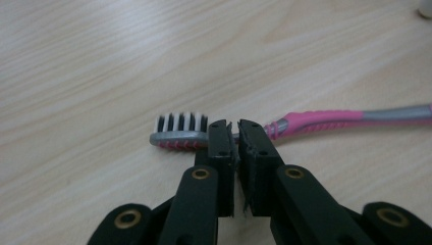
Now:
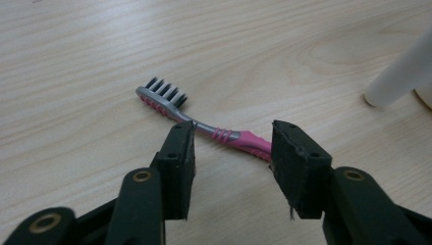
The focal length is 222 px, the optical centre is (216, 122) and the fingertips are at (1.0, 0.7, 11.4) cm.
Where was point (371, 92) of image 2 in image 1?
[425, 6]
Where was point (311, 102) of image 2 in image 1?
[359, 24]
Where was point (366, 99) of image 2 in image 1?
[421, 13]
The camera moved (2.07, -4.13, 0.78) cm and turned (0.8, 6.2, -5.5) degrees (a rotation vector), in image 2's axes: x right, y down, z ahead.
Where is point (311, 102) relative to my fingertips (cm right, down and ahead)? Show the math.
Match in image 1: (359, 24)
Lens distortion: small
With the camera's turn undone = (359, 24) rotated by (-0.8, -6.2, 5.5) degrees = (334, 46)
Disparity in y = 46 - 102 = -56 px
Pixels from centre = 46 - 122 = -76 px
Depth = (focal length × move down - pixels from centre × move ahead) / disparity = (222 × (-4.13) - (-76) × 0.78) / (-56) = (-916.86 - (-59.28)) / (-56) = -857.58 / (-56) = 15.3 cm
Right of the camera = (x - centre x) × depth / focal length = (311 - 216) × 15.3 / 222 = 6.5 cm
Down from the camera = (y - centre y) × depth / focal length = (102 - 122) × 15.3 / 222 = -1.4 cm
Offset = (right, down, depth) - fingertips = (6.5, -1.4, 15.3) - (1.0, 0.7, 11.4) = (5.5, -2.1, 3.9) cm
Between the fingers? no
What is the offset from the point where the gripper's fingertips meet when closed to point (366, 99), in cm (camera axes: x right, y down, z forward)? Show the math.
Match in image 1: (421, 13)
Lens distortion: small
With the camera's turn undone = (421, 13) rotated by (-0.8, -6.2, 5.5) degrees = (388, 43)
Disparity in y = 43 - 99 = -56 px
Pixels from centre = 43 - 122 = -79 px
Depth = (focal length × move down - pixels from centre × move ahead) / disparity = (222 × (-4.13) - (-79) × 0.78) / (-56) = (-916.86 - (-61.62)) / (-56) = -855.24 / (-56) = 15.3 cm
Right of the camera ≈ 10.5 cm
Down from the camera ≈ -1.6 cm
Offset = (right, down, depth) - fingertips = (10.5, -1.6, 15.3) - (1.0, 0.7, 11.4) = (9.5, -2.3, 3.9) cm
Between the fingers? no
